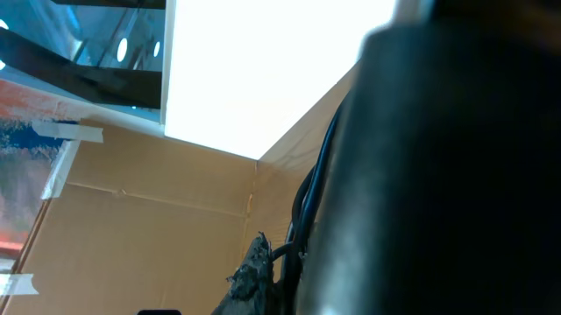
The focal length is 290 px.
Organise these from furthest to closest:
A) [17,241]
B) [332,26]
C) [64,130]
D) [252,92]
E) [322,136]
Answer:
[64,130] > [17,241] > [252,92] > [322,136] > [332,26]

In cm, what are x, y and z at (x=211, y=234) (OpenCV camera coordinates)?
(-21.8, 25.8, 93.5)

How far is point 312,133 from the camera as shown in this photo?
68.0cm

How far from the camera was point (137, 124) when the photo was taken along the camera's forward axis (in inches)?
37.74

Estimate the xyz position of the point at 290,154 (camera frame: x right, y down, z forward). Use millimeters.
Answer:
(35, -4, 777)

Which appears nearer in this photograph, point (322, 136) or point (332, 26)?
point (332, 26)

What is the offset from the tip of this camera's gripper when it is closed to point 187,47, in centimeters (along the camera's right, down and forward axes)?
(-18.9, -26.1, 49.6)

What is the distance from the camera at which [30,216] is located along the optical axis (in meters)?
0.773

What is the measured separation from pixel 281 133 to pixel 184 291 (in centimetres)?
56.3

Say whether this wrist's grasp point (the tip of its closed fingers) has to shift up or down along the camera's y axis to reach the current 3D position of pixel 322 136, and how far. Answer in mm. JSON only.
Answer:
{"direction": "up", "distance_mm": 78}

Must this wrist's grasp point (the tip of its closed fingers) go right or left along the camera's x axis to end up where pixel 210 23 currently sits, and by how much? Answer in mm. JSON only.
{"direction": "left", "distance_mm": 124}

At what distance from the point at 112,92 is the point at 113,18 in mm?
321

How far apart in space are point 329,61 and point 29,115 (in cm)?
89.8

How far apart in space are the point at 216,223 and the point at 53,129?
57.8 centimetres

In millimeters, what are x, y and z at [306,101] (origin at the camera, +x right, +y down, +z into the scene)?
(71, -134, 706)

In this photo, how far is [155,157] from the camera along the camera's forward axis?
94.5 centimetres

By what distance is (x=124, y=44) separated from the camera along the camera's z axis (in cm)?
67.3

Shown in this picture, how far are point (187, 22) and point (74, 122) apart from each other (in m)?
0.609

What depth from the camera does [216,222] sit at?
954 mm

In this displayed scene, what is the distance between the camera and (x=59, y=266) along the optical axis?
0.760m

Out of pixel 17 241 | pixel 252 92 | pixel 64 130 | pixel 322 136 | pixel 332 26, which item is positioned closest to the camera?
pixel 332 26

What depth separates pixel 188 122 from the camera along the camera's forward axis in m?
0.896

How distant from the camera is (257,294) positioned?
0.061 m

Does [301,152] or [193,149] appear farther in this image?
[193,149]

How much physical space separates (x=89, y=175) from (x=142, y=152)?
0.534 feet

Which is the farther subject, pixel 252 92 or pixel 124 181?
pixel 124 181

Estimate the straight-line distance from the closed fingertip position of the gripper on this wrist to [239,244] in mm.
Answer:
918
